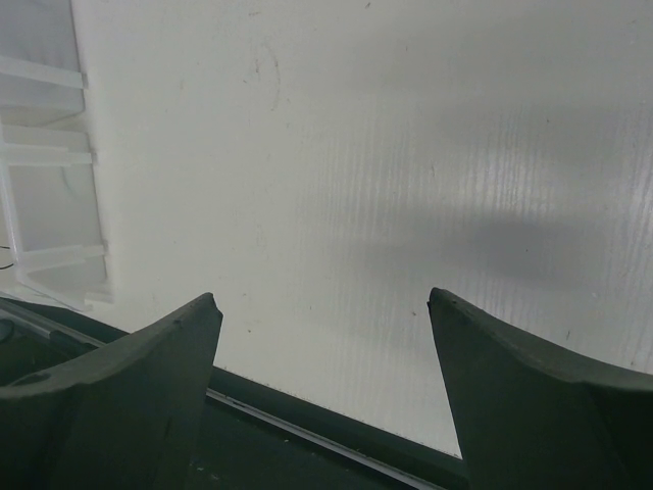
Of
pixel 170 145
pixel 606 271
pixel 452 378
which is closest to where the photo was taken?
pixel 452 378

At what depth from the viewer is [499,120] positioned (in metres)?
0.199

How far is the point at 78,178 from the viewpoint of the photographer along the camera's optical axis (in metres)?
0.375

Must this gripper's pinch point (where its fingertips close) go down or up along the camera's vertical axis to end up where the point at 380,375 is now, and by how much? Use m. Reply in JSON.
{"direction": "down", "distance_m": 0.062}

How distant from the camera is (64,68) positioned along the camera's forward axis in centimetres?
36.1

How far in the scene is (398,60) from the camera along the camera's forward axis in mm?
221

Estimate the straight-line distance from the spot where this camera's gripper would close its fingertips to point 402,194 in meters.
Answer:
0.105

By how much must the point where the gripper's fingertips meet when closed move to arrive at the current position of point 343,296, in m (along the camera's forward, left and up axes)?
(0.111, -0.012, -0.012)

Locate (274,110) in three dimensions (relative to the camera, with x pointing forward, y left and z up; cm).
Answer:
(26.8, 3.6, 9.4)

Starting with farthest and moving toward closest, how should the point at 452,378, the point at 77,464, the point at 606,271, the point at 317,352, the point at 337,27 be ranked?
the point at 317,352
the point at 337,27
the point at 606,271
the point at 452,378
the point at 77,464

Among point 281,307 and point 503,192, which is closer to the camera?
point 503,192

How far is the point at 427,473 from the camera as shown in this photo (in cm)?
24.9

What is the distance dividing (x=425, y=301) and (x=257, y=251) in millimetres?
128

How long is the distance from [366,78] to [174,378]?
0.641 feet

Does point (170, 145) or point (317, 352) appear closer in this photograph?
point (317, 352)

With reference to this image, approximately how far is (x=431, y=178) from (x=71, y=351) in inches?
17.81

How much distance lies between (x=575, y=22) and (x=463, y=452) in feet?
0.615

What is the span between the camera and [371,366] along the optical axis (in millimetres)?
257

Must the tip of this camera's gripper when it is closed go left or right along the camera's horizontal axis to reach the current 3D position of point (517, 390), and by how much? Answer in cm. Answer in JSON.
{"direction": "right", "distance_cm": 4.1}

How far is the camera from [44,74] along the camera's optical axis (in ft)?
1.125

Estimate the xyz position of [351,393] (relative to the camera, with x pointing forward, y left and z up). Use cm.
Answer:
(26.8, -1.6, -9.6)

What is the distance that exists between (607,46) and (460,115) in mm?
66

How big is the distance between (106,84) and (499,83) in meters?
0.336

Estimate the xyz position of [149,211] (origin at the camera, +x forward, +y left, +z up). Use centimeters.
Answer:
(35.2, 15.8, 3.4)

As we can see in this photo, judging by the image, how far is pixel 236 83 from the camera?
0.281 m

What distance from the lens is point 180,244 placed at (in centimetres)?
33.7

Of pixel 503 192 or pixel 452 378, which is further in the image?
pixel 503 192
